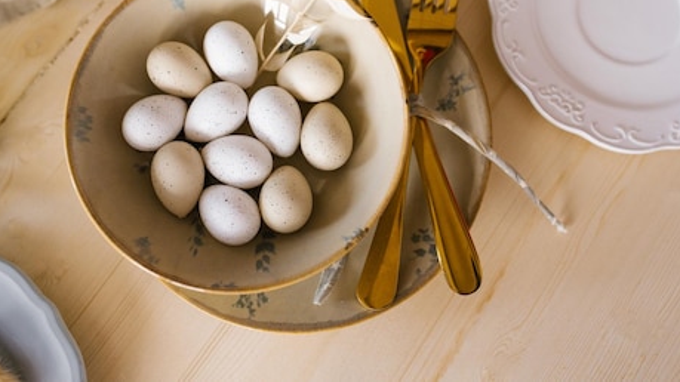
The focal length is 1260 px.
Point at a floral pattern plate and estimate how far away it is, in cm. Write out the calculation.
Location: (418, 230)
Edge pixels: (285, 330), (480, 79)
Size in the image = √((480 - 285)² + (330 - 79)²) = 318 px
Physical size ≈ 17.0 cm
Distance from the camera = focal length × physical size / size in the image = 1260 × 17.0 / 318 = 67.4 cm
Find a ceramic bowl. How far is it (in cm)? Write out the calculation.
Location: (128, 168)
Edge pixels: (74, 79), (391, 188)
Size in the image = √((391 - 74)² + (188 - 79)²) = 335 px
Physical size ≈ 17.2 cm
Distance from the camera = focal length × physical size / size in the image = 1260 × 17.2 / 335 = 64.7 cm
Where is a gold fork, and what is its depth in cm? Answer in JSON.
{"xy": [424, 52], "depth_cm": 69.5}
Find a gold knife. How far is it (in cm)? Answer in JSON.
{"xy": [393, 30], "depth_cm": 69.5}
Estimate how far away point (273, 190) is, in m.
0.65
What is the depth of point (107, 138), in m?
0.65
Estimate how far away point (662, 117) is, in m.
0.71
